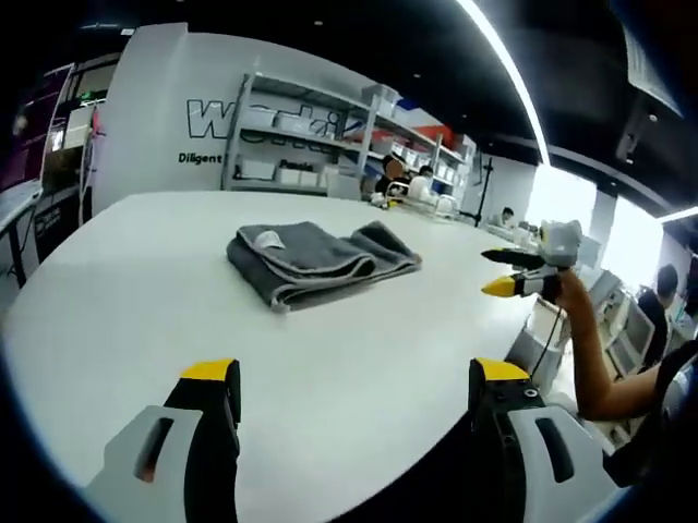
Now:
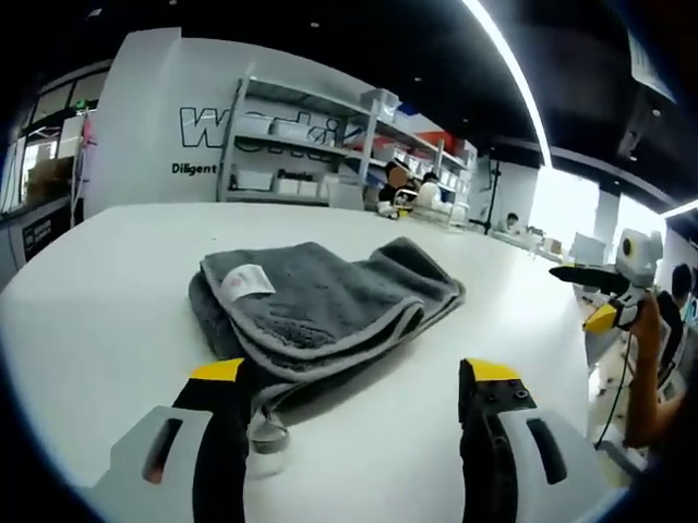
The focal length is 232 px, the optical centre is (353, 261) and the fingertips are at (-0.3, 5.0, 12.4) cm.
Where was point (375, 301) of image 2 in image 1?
[345, 255]
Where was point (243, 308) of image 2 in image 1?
[268, 251]
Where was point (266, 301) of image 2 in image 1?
[279, 250]
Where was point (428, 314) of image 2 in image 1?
[382, 270]
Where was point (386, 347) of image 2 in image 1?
[347, 277]
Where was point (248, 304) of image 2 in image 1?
[270, 250]
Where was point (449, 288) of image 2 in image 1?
[407, 258]
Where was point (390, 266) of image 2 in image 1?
[365, 241]
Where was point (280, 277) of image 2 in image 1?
[287, 240]
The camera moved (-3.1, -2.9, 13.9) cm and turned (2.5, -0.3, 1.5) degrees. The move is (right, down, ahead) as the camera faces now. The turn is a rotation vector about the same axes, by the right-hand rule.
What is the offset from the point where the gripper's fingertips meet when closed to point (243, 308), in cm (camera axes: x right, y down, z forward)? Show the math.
In image 1: (268, 251)
Lens distortion: too large to triangulate
Depth by eye ≈ 13.8 cm
Right of the camera ≈ -7.2 cm
Down from the camera ≈ 3.1 cm
From the fingertips = (right, down, depth) − fingertips = (-7.2, 3.1, 13.8) − (-0.3, 5.0, 12.4) = (-6.9, -1.9, 1.4) cm
Would closing now pinch that exact spot? no
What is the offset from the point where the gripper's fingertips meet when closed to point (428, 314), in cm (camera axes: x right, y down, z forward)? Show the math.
In image 1: (382, 270)
Lens distortion: too large to triangulate
Depth by eye ≈ 25.7 cm
Right of the camera ≈ 8.8 cm
Down from the camera ≈ 6.2 cm
From the fingertips = (right, down, depth) − fingertips = (8.8, 6.2, 25.7) − (-0.3, 5.0, 12.4) = (9.1, 1.2, 13.3) cm
Would closing now pinch that exact spot? no
